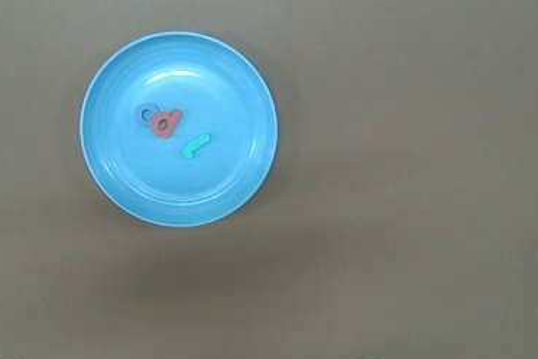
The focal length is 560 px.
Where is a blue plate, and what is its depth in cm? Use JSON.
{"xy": [180, 117], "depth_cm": 58.0}
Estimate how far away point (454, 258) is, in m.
0.625
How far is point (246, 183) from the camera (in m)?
0.580
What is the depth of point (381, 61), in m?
0.580
